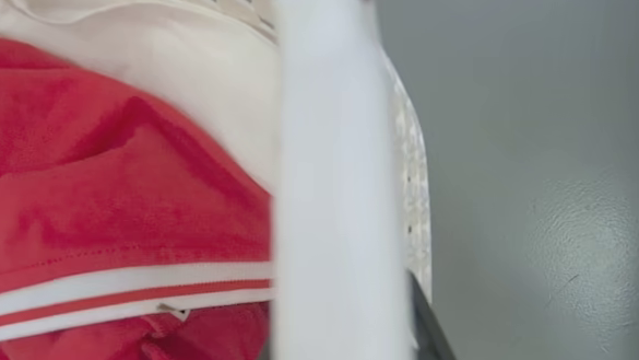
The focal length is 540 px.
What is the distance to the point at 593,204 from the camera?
358mm

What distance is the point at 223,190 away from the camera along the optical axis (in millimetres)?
166

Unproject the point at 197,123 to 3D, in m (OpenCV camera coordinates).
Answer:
(-0.038, -0.017, 0.172)

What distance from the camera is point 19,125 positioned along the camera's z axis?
0.562ft

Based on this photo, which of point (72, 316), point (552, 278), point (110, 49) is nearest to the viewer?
point (72, 316)

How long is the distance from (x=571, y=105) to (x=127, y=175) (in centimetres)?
31.4

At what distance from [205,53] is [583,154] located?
28.8cm

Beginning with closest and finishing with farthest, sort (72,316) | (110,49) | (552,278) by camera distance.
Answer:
(72,316) → (110,49) → (552,278)

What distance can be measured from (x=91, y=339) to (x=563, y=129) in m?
0.329

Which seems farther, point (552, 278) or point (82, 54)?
point (552, 278)

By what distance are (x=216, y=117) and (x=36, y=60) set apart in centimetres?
6.5

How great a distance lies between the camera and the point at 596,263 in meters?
0.354

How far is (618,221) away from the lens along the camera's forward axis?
35.2 cm

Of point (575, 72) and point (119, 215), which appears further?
point (575, 72)

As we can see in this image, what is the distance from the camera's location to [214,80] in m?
0.173

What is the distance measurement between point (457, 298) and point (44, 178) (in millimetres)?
300

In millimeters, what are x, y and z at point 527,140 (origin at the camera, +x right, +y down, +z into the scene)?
(146, -27, 376)

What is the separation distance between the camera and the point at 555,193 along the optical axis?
367mm

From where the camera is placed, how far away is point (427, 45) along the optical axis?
1.331ft

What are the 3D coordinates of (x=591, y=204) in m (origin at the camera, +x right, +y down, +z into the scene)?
(0.186, 0.016, 0.359)

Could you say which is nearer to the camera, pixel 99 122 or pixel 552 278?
pixel 99 122

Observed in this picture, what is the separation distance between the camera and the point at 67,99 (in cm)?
17.3

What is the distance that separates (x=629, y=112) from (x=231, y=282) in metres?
0.320
